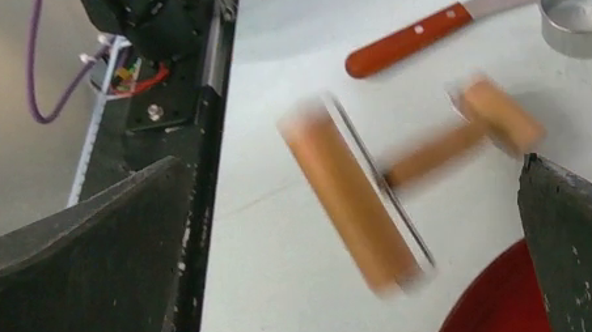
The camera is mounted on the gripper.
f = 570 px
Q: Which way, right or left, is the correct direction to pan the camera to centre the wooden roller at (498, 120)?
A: right
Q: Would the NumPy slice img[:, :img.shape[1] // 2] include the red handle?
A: no
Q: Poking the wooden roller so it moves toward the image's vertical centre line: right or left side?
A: right
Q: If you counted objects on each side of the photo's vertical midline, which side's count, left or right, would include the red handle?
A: right
